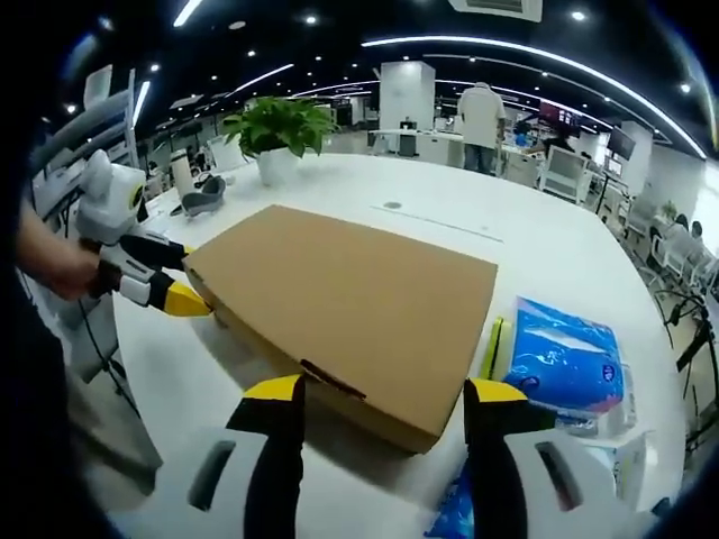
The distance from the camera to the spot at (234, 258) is 7 inches.
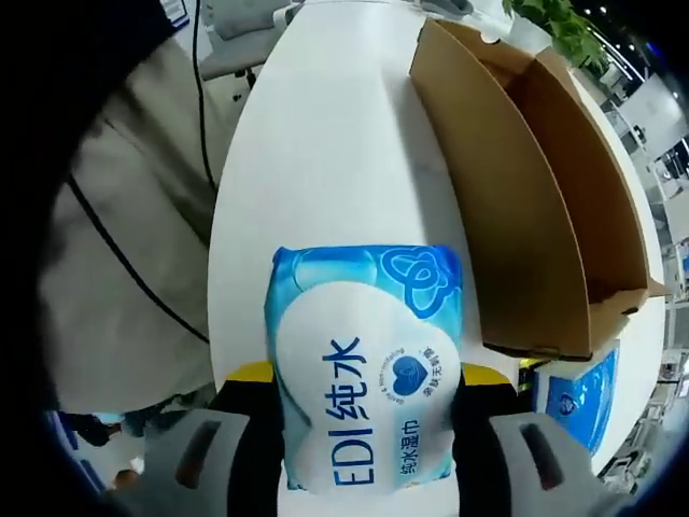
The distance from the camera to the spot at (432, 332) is 3 inches.
